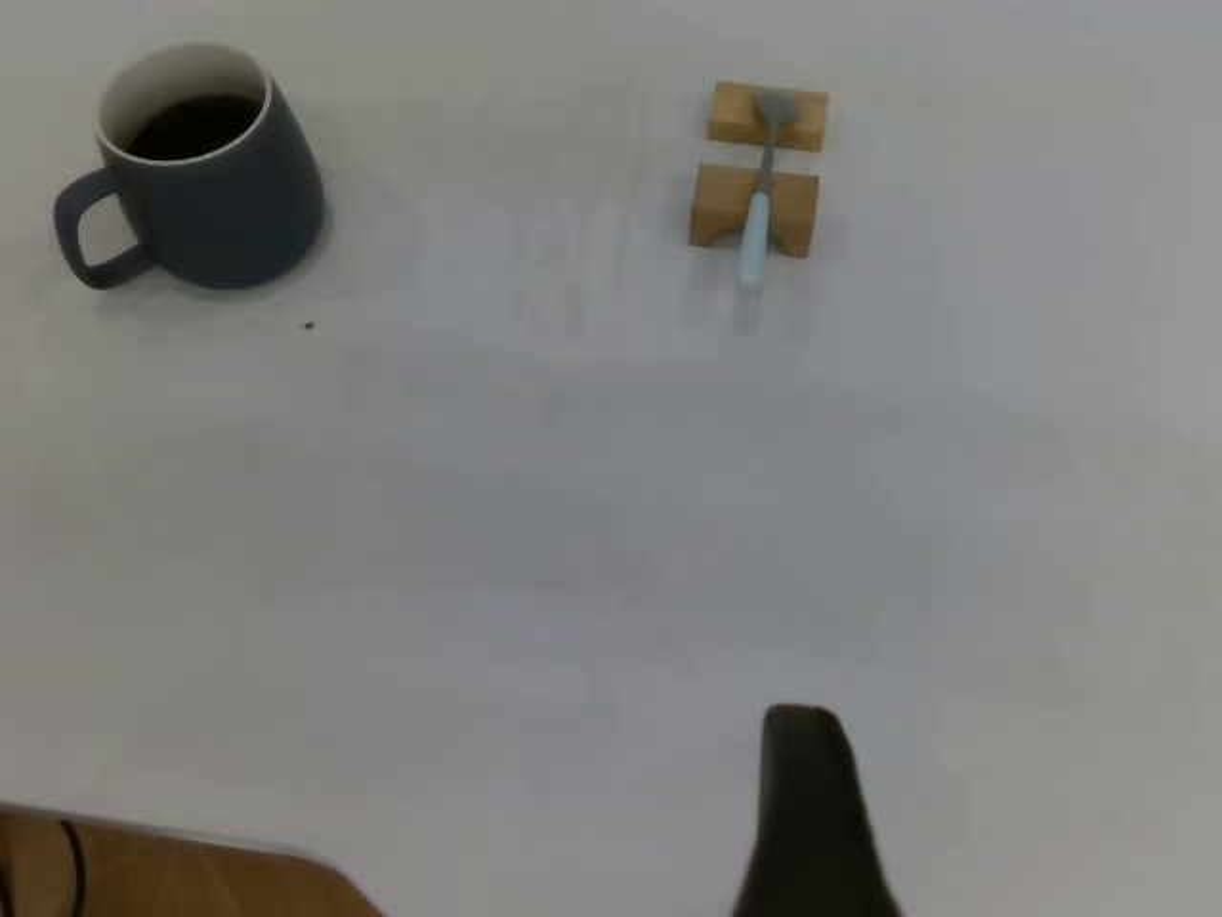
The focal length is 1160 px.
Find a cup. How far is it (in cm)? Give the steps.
Position in the image: (226, 218)
Edges: (189, 46), (189, 279)
Size in the image = 279 − 46 = 233 px
Physical size ≈ 10.7 cm
Distance from the camera = focal length × physical size ÷ size in the image = 1160 × 10.7 ÷ 233 = 53.3 cm
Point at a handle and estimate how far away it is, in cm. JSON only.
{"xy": [753, 247], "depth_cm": 55.4}
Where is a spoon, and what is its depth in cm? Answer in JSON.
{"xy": [778, 109], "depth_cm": 60.8}
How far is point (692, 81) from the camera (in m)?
0.649
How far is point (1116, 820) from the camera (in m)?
0.455
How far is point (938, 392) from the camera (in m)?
0.551
